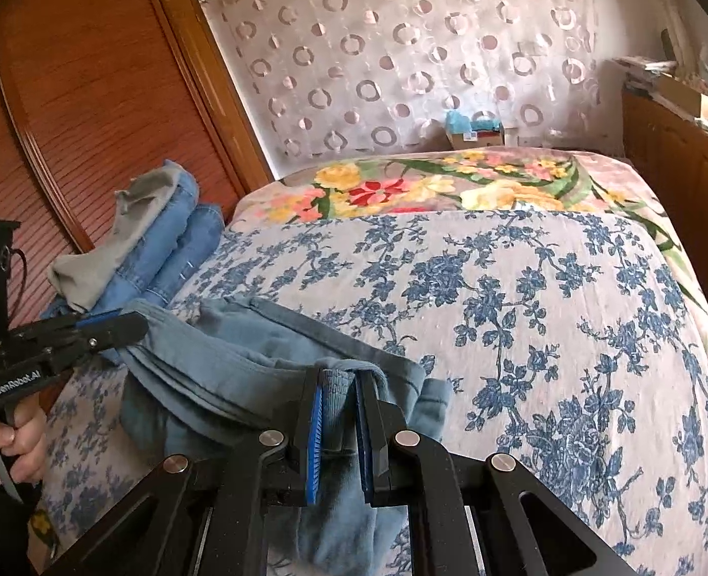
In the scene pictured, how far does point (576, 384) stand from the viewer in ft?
0.521

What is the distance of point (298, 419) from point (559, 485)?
141mm

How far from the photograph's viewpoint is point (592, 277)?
0.214 metres

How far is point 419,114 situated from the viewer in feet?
5.736

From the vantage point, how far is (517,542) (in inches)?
1.75

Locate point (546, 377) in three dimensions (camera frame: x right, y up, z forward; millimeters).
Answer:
(118, -52, 169)

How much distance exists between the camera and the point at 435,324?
22.7 cm

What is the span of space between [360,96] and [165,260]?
1.814 m

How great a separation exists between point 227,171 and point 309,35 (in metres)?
1.132

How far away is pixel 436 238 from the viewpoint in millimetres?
305

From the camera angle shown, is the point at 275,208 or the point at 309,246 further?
the point at 275,208

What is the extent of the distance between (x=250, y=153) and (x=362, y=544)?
2365 millimetres

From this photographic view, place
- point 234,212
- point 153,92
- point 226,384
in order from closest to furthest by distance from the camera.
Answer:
point 226,384 → point 153,92 → point 234,212

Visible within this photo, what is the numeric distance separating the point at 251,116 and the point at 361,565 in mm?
2451

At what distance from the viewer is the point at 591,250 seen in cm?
23.5

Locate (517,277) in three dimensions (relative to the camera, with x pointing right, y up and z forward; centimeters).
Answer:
(12.9, 1.0, 23.7)

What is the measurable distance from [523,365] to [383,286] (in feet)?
0.432

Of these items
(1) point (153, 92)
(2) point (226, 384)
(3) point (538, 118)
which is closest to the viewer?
(2) point (226, 384)

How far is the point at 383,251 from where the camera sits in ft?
1.026

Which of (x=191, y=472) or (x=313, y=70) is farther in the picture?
(x=313, y=70)

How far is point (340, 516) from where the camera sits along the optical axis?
0.127m

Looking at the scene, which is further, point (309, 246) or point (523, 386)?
point (309, 246)

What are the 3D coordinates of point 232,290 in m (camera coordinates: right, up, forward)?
(-0.132, -0.002, 0.342)
